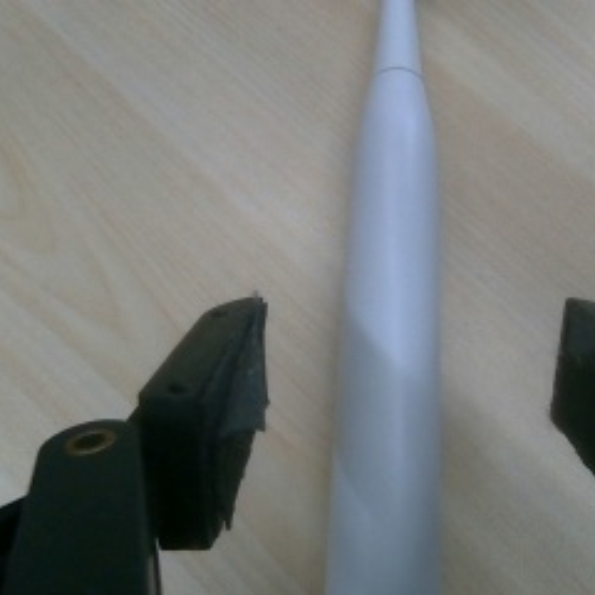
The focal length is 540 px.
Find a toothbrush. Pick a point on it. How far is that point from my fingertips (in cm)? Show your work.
Where the fingertips would meet: at (403, 328), depth ≈ 11.2 cm
Toothbrush: at (385, 554), depth ≈ 11.6 cm
Forward = object depth - fingertip depth = 11.6 - 11.2 = 0.4 cm
Right of the fingertips ≈ -0.4 cm
Down from the fingertips ≈ 4.9 cm
Total distance = sqrt(forward^2 + right^2 + down^2) = sqrt(0.4^2 + (-0.4)^2 + 4.9^2) = 4.9 cm
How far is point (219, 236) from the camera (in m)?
0.156
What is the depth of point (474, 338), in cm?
14.9
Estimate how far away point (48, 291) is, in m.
0.151
